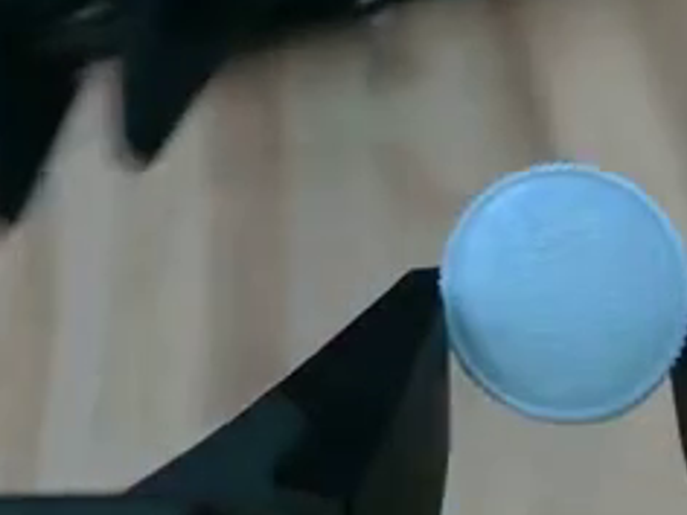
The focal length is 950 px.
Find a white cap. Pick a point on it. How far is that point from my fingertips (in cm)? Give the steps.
Where the fingertips would meet: pixel (556, 311), depth ≈ 11.0 cm
White cap: pixel (566, 269), depth ≈ 9.1 cm
Forward = object depth − fingertip depth = 9.1 − 11.0 = -1.9 cm
Right of the fingertips ≈ -0.1 cm
Down from the fingertips ≈ -0.7 cm
Distance = √(forward² + right² + down²) = √((-1.9)² + (-0.1)² + (-0.7)²) = 2.0 cm
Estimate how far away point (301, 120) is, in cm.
47.5
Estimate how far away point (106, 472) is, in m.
0.381
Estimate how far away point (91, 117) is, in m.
0.496
